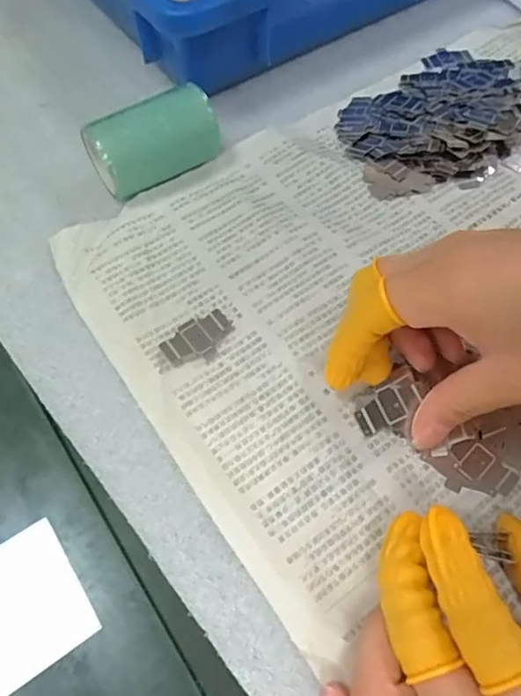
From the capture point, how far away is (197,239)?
0.283 metres

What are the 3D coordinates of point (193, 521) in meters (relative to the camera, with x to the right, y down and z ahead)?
(-0.028, 0.071, 0.218)

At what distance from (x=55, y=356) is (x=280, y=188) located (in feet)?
0.498

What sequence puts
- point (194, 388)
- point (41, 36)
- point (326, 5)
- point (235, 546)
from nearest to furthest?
point (235, 546), point (194, 388), point (326, 5), point (41, 36)

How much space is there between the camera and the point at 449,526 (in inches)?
7.15

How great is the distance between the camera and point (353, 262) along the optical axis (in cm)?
27.4

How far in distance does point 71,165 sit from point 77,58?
0.320 feet

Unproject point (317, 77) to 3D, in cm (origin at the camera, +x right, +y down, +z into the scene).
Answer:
(3.7, -17.6, 34.5)

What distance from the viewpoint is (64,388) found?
0.244 m

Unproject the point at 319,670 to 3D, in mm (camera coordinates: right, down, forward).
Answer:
(21, 118, 193)

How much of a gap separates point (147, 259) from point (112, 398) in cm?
7.7

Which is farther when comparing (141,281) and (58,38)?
(58,38)

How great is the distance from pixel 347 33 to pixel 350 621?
13.87 inches

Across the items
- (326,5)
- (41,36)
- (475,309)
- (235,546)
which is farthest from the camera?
(41,36)

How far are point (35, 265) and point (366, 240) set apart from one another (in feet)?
0.566

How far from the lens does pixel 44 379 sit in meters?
0.245

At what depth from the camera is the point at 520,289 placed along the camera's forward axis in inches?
6.87

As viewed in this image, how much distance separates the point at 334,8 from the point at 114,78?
0.147 m

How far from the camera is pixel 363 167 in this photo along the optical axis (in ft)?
1.000

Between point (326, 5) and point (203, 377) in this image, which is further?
point (326, 5)

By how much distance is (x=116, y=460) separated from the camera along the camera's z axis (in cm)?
22.9

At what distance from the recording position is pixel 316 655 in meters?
0.195

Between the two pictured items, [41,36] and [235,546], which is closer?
[235,546]
